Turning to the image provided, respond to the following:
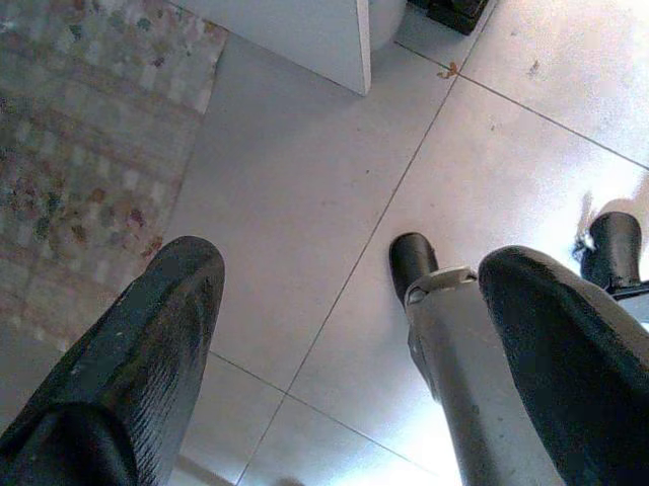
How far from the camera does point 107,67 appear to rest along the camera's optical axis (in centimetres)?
67.2

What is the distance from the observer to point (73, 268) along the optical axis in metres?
0.732

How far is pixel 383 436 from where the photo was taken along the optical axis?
27.65 inches

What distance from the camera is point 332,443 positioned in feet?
2.348

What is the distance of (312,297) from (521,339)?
1.963 feet

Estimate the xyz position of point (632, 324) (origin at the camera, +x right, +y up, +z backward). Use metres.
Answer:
(0.049, -0.013, -0.066)

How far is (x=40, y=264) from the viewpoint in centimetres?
73.9

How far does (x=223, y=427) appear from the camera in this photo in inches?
28.90

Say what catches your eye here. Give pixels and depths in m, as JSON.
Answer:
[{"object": "patterned rug", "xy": [80, 122], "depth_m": 0.693}]

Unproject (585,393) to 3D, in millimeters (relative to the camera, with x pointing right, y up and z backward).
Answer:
(42, -25, -67)

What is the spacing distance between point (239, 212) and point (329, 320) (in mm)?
229

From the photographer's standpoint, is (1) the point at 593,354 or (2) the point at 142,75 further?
(2) the point at 142,75

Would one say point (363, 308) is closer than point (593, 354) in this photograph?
No

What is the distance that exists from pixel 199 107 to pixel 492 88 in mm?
447

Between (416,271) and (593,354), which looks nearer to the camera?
(593,354)

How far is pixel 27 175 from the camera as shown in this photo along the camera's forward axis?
71.8cm

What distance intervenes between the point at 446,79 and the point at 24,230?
0.755 m

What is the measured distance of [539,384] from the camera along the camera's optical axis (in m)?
0.080
